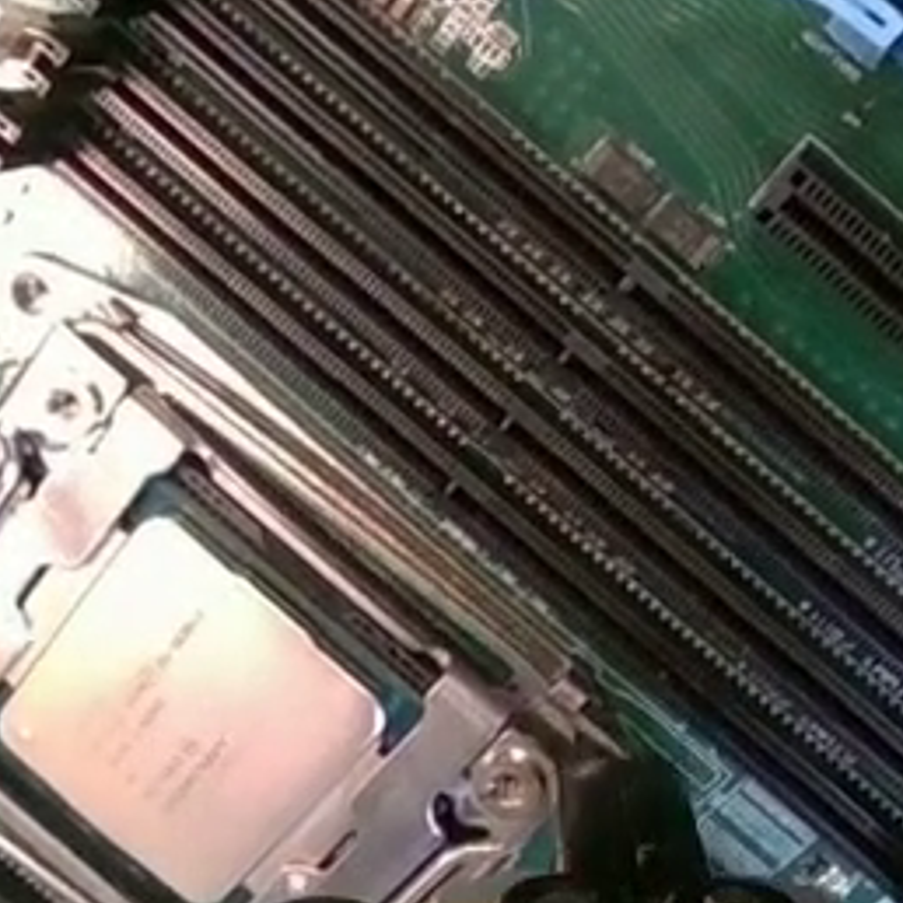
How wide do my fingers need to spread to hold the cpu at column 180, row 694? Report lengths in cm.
approx. 4.3 centimetres
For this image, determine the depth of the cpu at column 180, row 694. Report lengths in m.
approx. 0.168 metres
